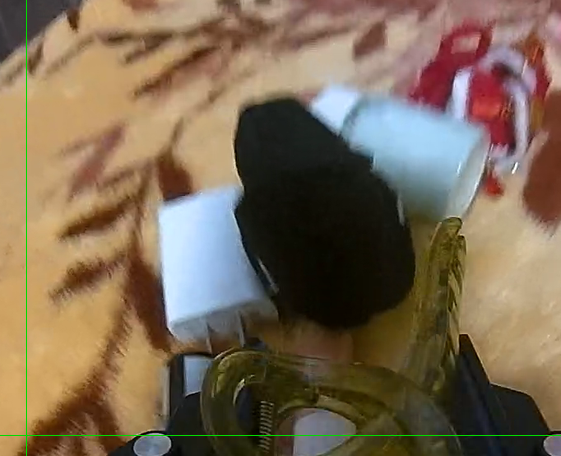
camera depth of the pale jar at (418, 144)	178 mm
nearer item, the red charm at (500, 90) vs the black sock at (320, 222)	the black sock
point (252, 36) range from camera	345 mm
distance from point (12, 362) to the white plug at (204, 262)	101 mm
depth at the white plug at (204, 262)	184 mm
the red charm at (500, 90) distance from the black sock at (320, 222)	97 mm
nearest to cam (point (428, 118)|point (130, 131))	point (428, 118)
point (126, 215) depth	235 mm
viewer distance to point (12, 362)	193 mm
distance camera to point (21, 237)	248 mm
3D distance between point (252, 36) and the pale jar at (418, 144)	210 mm
